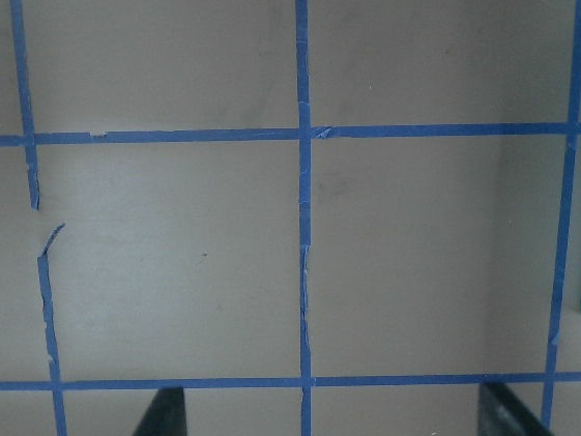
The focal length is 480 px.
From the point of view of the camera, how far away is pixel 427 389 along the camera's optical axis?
0.474m

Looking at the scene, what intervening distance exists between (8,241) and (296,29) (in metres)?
0.327

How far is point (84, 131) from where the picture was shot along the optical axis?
431 millimetres

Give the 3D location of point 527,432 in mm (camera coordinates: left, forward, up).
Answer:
(-57, 115, -51)

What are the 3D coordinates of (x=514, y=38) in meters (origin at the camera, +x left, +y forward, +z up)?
(-0.192, 0.413, 0.154)

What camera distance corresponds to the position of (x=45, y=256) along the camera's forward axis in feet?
1.485

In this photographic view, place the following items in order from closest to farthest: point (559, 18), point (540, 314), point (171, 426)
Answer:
point (171, 426) < point (559, 18) < point (540, 314)

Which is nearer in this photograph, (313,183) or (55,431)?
(313,183)

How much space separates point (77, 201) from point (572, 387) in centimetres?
50.9

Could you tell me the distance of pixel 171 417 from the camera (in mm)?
130

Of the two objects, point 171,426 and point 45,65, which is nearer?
point 171,426

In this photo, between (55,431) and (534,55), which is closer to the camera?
(534,55)

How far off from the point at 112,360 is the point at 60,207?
0.157 metres

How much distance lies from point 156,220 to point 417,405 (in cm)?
31.2

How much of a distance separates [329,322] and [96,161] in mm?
263

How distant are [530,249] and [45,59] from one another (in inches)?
18.45

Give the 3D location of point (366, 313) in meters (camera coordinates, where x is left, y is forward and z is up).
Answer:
(-0.072, 0.460, -0.091)

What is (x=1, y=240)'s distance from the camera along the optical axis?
45.0 centimetres

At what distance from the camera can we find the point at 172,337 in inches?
18.37

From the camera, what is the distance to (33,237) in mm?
450

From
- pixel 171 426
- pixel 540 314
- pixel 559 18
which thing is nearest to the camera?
pixel 171 426

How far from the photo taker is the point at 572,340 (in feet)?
1.519

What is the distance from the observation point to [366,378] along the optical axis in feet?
1.550
